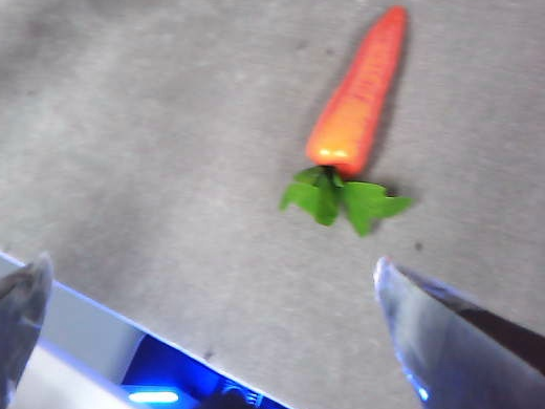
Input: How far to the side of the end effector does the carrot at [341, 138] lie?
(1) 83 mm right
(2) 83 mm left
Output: (1)
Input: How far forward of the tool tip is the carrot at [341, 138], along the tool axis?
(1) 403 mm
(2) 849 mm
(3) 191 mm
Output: (3)
